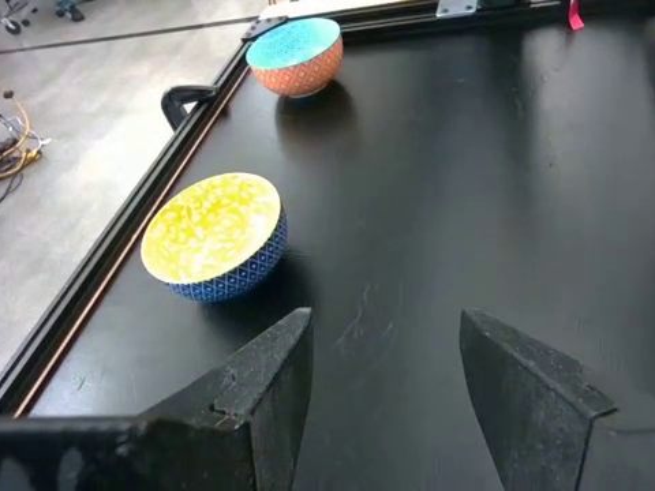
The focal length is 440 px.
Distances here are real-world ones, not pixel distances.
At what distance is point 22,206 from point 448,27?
2411 millimetres

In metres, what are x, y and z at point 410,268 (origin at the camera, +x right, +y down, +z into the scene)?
(0.066, 0.018, 0.348)

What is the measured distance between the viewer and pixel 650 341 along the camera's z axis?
263 mm

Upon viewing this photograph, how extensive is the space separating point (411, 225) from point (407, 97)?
0.639 ft

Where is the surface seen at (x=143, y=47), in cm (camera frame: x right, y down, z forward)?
(-132.6, -143.8, 325.9)

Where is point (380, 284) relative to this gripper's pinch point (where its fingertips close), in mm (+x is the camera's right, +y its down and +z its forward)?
(26, 10, 238)

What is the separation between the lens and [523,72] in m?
0.469

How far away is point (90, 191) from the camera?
7.238 ft

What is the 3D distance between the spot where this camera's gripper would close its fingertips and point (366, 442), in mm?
195

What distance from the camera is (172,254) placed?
15.44 inches

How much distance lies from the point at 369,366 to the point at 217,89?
44.4cm

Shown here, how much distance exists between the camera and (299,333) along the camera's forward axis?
89 millimetres

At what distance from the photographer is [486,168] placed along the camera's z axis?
0.394 metres

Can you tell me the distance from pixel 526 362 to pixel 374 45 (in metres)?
0.597

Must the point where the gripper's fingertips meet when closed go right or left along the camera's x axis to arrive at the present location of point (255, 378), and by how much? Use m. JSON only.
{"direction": "left", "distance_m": 0.026}

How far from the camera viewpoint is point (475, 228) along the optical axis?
0.355m

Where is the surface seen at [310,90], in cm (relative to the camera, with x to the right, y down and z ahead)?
(-2.0, -18.7, 53.7)

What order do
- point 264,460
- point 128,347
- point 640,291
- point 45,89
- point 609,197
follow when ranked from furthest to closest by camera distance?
point 45,89
point 128,347
point 609,197
point 640,291
point 264,460

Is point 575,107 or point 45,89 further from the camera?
point 45,89

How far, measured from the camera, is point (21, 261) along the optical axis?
6.534 ft

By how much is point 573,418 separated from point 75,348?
1.395 ft

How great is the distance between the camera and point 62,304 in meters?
0.413

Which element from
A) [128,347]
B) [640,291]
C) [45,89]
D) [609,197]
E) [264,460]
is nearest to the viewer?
[264,460]

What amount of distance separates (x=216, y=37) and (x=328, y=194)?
119.48 inches

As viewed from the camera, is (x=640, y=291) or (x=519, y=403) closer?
(x=519, y=403)

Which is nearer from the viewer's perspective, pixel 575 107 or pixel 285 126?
pixel 575 107

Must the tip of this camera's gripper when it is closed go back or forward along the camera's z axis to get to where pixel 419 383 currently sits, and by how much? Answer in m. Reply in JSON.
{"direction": "forward", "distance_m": 0.179}
